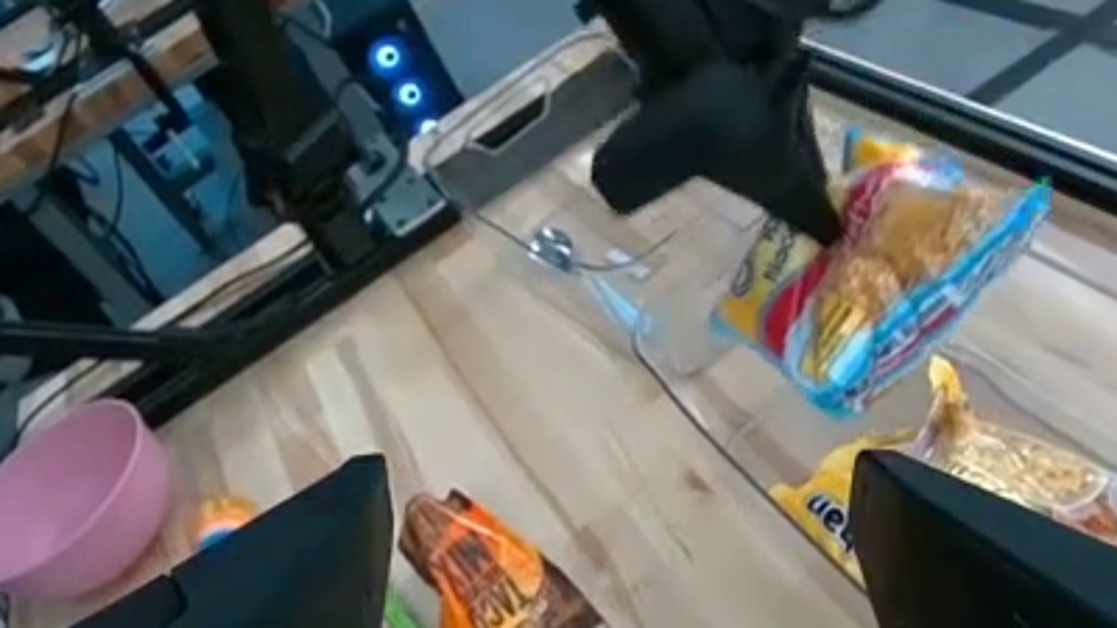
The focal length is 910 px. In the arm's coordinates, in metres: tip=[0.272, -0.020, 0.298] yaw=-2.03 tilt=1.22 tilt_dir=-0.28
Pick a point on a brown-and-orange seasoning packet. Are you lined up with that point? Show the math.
Brown-and-orange seasoning packet: pixel (515, 615)
Spot straight below the gripper: below the image
Error right in the image ≈ -0.179 m
Error up in the image ≈ 0.187 m
Image right, in the arm's axes = (cos(yaw), sin(yaw)) = (cos(-2.03), sin(-2.03)) = (-0.443, -0.896)
Image up, in the arm's axes = (-sin(yaw), cos(yaw)) = (0.896, -0.443)
Move = error right · image right + error up · image up = -0.179 · (-0.443, -0.896) + 0.187 · (0.896, -0.443) = (0.247, 0.078) m
Target = tip + move = (0.272, -0.020) + (0.247, 0.078) = (0.519, 0.058) m
Length of the move = √(0.247² + 0.078²) = 0.259 m
Lined up (within 0.02 m)? 0.259 ≥ 0.02, so no
